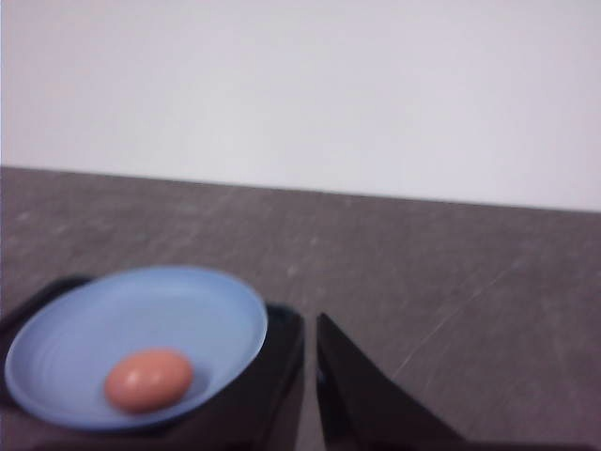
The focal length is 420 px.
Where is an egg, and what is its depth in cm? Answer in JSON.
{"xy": [151, 380], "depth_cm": 29.7}
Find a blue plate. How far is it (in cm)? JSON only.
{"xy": [199, 312], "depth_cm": 41.8}
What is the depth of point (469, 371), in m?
0.376
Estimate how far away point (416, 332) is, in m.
0.423
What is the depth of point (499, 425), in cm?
32.6
